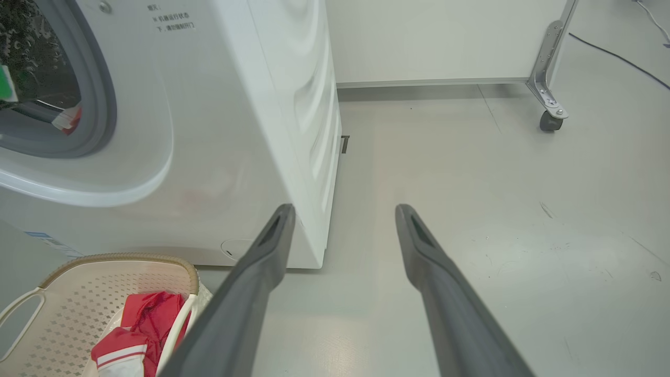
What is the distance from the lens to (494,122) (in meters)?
0.719

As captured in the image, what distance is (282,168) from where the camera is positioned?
0.271m

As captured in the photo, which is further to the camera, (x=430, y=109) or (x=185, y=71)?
(x=430, y=109)

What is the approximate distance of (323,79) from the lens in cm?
46.7

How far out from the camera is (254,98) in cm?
21.0

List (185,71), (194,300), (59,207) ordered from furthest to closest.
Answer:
(59,207)
(194,300)
(185,71)

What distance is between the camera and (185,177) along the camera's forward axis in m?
0.285

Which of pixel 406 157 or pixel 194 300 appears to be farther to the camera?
pixel 406 157

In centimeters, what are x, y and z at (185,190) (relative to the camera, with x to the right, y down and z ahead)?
(-17.7, 0.4, 30.3)

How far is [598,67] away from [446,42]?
662 millimetres

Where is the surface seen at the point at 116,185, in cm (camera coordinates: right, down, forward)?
(-29.1, -0.2, 33.6)

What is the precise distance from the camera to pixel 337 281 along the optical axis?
458 millimetres

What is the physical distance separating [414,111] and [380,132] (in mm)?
145

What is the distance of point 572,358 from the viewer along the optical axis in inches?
13.44

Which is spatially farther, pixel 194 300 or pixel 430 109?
pixel 430 109

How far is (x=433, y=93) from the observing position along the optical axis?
2.778ft

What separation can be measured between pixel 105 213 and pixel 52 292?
0.165 m

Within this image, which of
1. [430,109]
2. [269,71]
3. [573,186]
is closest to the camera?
[269,71]

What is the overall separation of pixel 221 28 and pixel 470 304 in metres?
0.203

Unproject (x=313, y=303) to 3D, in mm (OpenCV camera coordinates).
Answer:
(-35, 199, 435)

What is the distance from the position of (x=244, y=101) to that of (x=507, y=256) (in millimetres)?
499

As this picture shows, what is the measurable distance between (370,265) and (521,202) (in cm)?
34.9

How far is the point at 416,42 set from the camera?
69.6 cm
